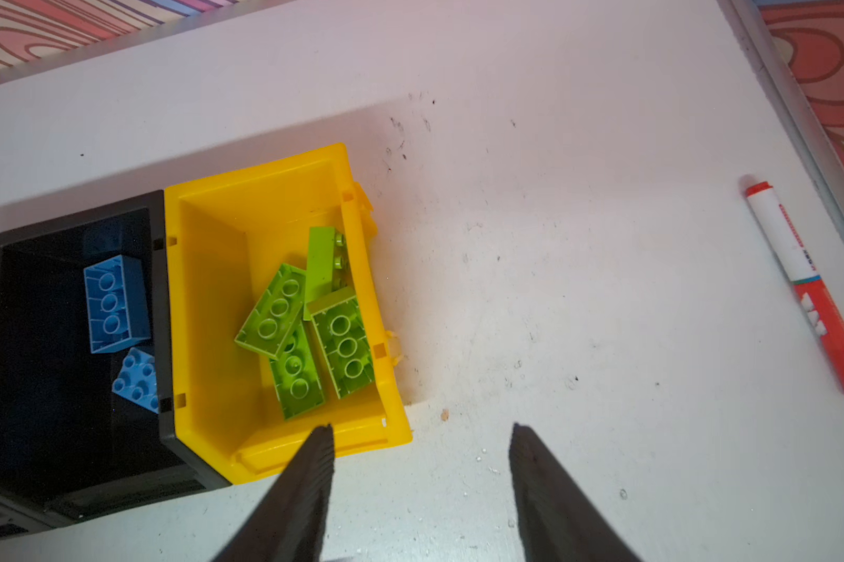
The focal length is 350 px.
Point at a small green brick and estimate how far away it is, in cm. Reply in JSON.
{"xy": [337, 319], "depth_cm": 23.9}
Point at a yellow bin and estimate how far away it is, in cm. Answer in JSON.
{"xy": [242, 216], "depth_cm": 26.6}
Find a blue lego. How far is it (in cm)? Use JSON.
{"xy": [116, 287], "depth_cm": 27.5}
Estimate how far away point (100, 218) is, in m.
0.23
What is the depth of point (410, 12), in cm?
34.0
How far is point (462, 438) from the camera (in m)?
0.25
